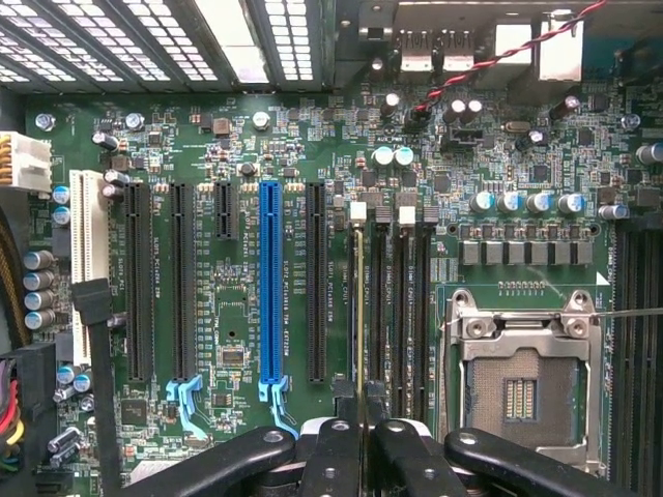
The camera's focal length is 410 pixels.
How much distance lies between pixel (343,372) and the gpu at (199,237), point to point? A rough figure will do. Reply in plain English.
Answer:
No gpu in view, so I can't say.
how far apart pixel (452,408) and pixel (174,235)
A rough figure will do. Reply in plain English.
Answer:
The estimated distance from pixel (174,235) to pixel (452,408) is 152 mm.
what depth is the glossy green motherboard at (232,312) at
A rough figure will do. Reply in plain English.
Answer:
In this image, the depth of the glossy green motherboard at (232,312) is roughly 192 mm.
